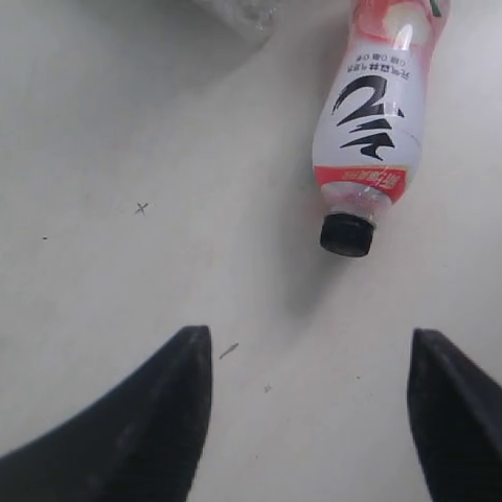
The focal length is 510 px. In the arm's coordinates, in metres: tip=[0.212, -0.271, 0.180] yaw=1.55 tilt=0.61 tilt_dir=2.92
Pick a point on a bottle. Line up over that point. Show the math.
Bottle: pixel (368, 136)
Spot straight below the gripper: (269, 357)
Offset right in the picture ~ 0.050 m
Offset up in the picture ~ 0.120 m
Picture right, in the arm's axes = (cos(yaw), sin(yaw)) = (cos(1.55), sin(1.55)) = (0.021, 1.000)
Picture up, in the arm's axes = (-sin(yaw), cos(yaw)) = (-1.000, 0.021)
Move = offset right * picture right + offset up * picture up = 0.050 * (0.021, 1.000) + 0.120 * (-1.000, 0.021) = (-0.119, 0.053) m
Target = tip + move = (0.212, -0.271) + (-0.119, 0.053) = (0.093, -0.218) m
Distance to move = sqrt((-0.119)**2 + 0.053**2) = 0.130 m
Lined up before moving (within 0.02 m)? 0.130 >= 0.02, so no
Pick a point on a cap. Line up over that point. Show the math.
Cap: pixel (347, 234)
Spot straight below the gripper: (269, 357)
Offset right in the picture ~ 0.041 m
Offset up in the picture ~ 0.068 m
Picture right, in the arm's axes = (cos(yaw), sin(yaw)) = (cos(1.55), sin(1.55)) = (0.021, 1.000)
Picture up, in the arm's axes = (-sin(yaw), cos(yaw)) = (-1.000, 0.021)
Move = offset right * picture right + offset up * picture up = 0.041 * (0.021, 1.000) + 0.068 * (-1.000, 0.021) = (-0.067, 0.042) m
Target = tip + move = (0.212, -0.271) + (-0.067, 0.042) = (0.145, -0.229) m
Distance to move = sqrt((-0.067)**2 + 0.042**2) = 0.079 m
Lined up before moving (within 0.02 m)? 0.079 >= 0.02, so no
